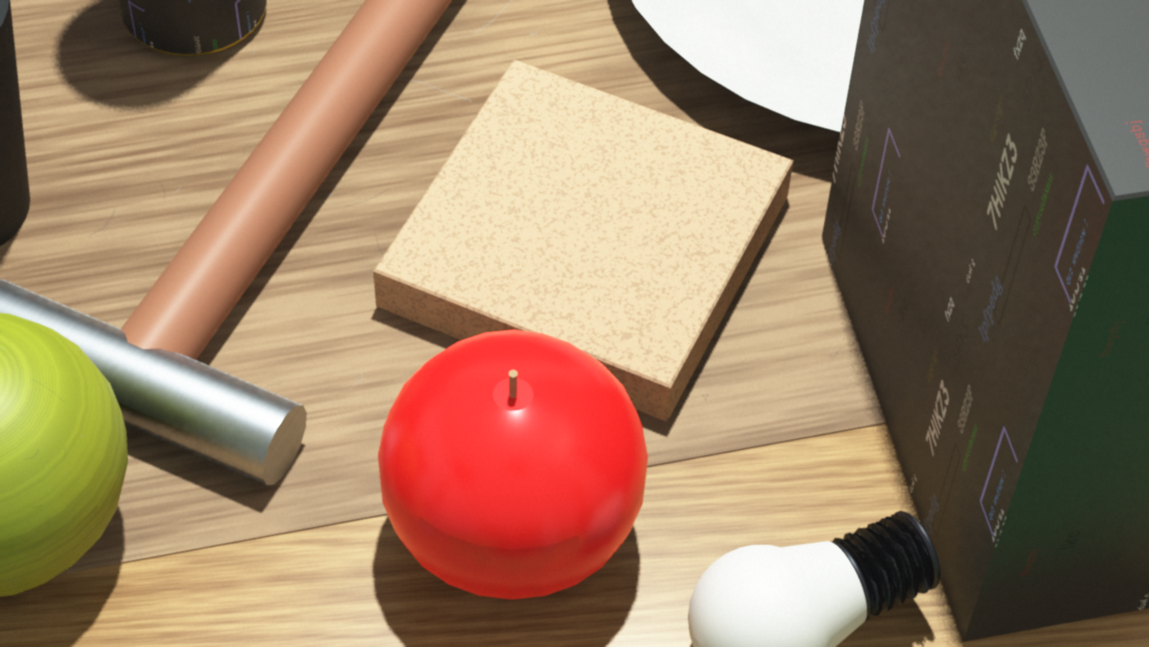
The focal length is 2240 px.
measured depth of the bulb @ (812, 587) = 0.639 metres
distance from camera to the box @ (587, 231) = 0.736 metres
distance the box @ (587, 231) to the point at (720, 62) = 0.090 metres
the point at (867, 17) distance from lens = 0.669 metres
